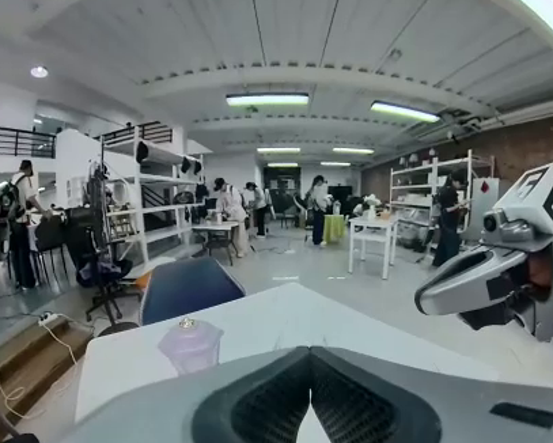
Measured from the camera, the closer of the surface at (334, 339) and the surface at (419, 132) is the surface at (334, 339).
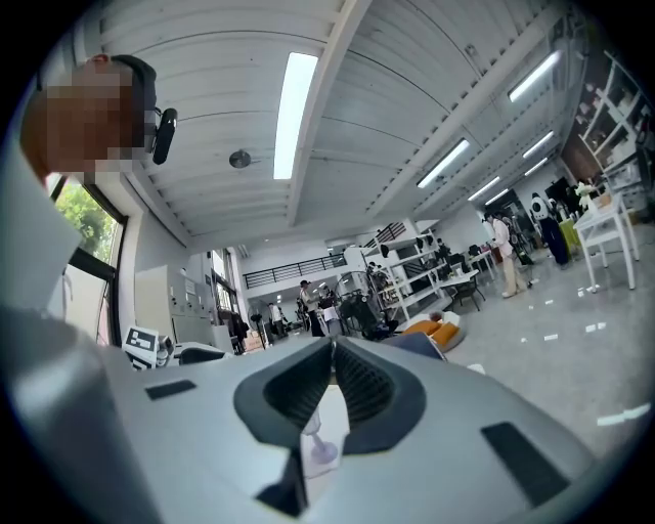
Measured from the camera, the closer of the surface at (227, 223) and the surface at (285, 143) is the surface at (285, 143).
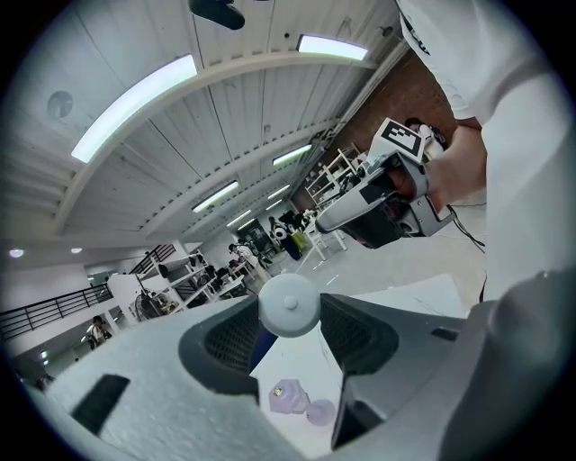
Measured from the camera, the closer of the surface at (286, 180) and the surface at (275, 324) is the surface at (275, 324).
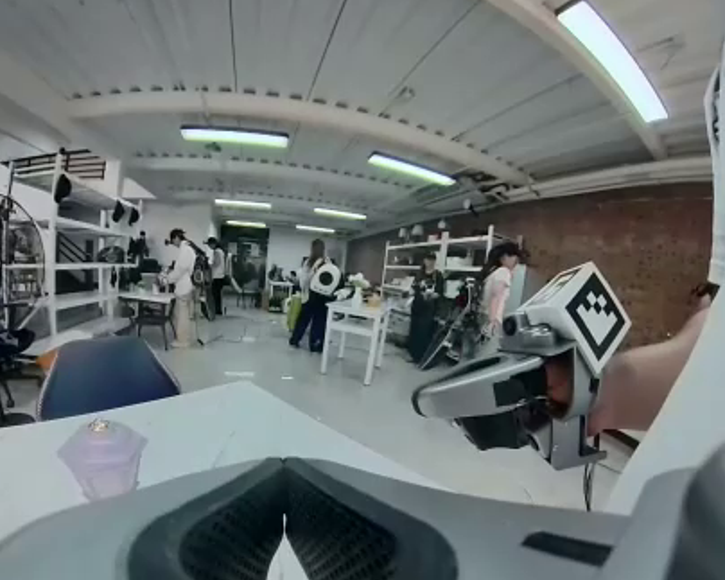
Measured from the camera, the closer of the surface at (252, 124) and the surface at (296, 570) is the surface at (296, 570).
